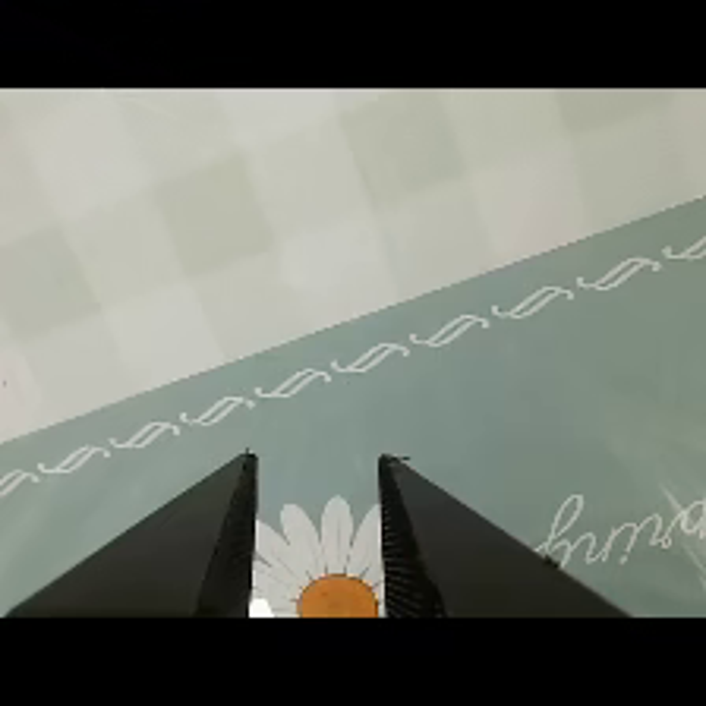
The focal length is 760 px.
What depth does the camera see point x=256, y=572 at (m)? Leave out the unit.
0.35

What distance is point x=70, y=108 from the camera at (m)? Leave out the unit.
0.28

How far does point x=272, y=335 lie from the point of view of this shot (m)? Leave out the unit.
0.31

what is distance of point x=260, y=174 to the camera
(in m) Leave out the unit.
0.29

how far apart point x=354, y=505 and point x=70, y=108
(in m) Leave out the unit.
0.20

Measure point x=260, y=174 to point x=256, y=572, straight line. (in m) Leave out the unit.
0.18

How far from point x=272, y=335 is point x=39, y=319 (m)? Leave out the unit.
0.10

